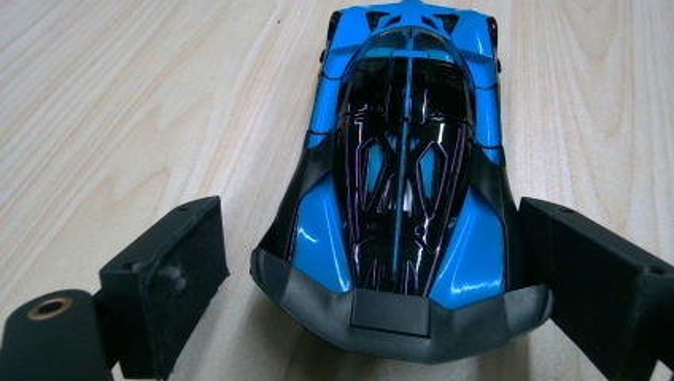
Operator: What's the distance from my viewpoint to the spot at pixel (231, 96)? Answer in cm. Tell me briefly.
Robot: Maybe 16.0 centimeters.
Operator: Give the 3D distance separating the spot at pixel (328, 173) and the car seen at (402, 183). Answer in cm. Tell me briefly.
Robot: About 1.9 centimeters apart.
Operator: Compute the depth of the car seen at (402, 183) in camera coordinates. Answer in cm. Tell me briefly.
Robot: Estimated at 8.3 centimeters.
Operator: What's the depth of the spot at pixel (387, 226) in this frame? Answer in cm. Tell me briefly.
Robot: That's 7.9 centimeters.
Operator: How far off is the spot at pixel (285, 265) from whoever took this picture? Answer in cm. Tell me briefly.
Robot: It's about 7.3 centimeters away.
